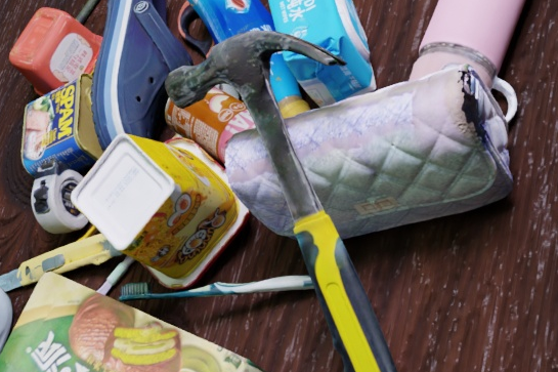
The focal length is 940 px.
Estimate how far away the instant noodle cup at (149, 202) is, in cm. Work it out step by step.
Edges: (103, 152), (221, 251)
Actual size parallel to the image plane ≈ 13.4 cm
Size in pixels = √((221 - 103)² + (251 - 152)²) = 154 px
Depth = focal length × actual size / size in pixels = 940 × 13.4 / 154 = 81.8 cm
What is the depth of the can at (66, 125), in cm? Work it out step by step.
Edges: (83, 74), (83, 172)
Actual size parallel to the image plane ≈ 10.7 cm
Size in pixels = 172 - 74 = 98 px
Depth = focal length × actual size / size in pixels = 940 × 10.7 / 98 = 102.6 cm
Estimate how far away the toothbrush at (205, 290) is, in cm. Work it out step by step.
Edges: (120, 292), (313, 283)
Actual size parallel to the image plane ≈ 16.3 cm
Size in pixels = √((313 - 120)² + (292 - 283)²) = 193 px
Depth = focal length × actual size / size in pixels = 940 × 16.3 / 193 = 79.4 cm
